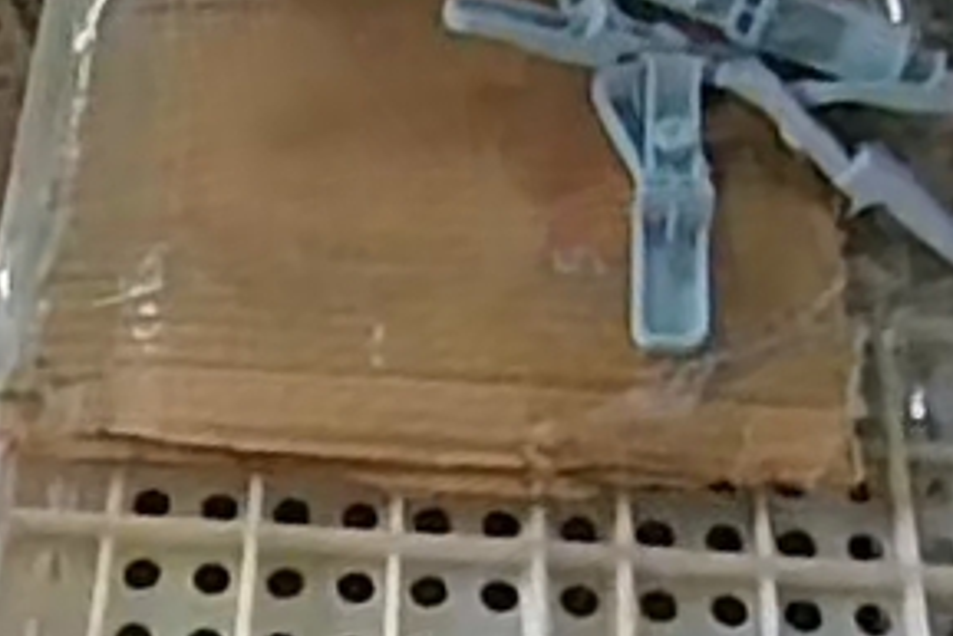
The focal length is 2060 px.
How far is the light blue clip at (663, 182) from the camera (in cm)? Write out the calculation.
Opposite edges: (646, 49), (675, 355)
Physical span ~ 9.0 cm
Span in pixels = sqrt((675 - 646)**2 + (355 - 49)**2) = 307 px
Distance = focal length * physical span / span in pixels = 2060 * 9.0 / 307 = 60.4 cm
